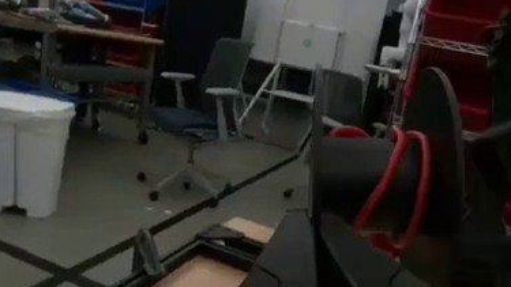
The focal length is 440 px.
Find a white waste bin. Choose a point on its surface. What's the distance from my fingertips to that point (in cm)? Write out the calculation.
Where the fingertips would meet: pixel (320, 234), depth ≈ 11.0 cm
White waste bin: pixel (23, 119), depth ≈ 215.2 cm
Forward = object depth - fingertip depth = 215.2 - 11.0 = 204.2 cm
Right of the fingertips ≈ -126.6 cm
Down from the fingertips ≈ -20.9 cm
Total distance = sqrt(forward^2 + right^2 + down^2) = sqrt(204.2^2 + (-126.6)^2 + (-20.9)^2) = 241.2 cm
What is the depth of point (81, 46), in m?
3.618
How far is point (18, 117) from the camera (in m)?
2.145
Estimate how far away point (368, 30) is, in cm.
461.8
